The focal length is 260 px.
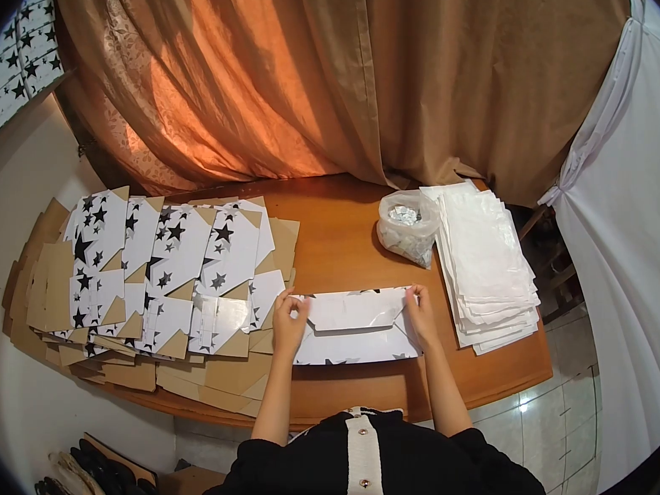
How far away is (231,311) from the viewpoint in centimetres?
57.9

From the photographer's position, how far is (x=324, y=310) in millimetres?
496

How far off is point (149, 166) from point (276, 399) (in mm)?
876

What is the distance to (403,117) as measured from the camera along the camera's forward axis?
2.080 feet

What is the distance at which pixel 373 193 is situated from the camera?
817 mm

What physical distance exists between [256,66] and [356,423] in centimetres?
72.0

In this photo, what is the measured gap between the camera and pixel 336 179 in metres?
0.87

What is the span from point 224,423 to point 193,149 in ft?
2.46

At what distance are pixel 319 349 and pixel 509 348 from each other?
48.2 cm

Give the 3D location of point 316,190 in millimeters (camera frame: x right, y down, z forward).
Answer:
(-44, -187, 845)

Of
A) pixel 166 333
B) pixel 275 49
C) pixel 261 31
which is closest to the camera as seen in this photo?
pixel 261 31

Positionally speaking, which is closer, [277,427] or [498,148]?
[277,427]

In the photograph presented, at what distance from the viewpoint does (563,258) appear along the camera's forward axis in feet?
3.38

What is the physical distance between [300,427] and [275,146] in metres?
0.73

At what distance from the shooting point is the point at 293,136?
72.6 centimetres

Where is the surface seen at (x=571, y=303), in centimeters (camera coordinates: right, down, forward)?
(139.3, 33.3, 98.0)

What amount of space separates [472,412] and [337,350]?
1.04 metres

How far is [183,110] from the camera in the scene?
0.60 meters

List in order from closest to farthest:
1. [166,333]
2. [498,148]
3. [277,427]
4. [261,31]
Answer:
[277,427] → [261,31] → [166,333] → [498,148]

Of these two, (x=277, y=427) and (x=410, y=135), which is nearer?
(x=277, y=427)

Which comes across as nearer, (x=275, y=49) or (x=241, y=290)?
(x=275, y=49)

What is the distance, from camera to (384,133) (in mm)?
736

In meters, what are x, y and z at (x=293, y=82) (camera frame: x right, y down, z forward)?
(-0.091, -0.394, 0.526)
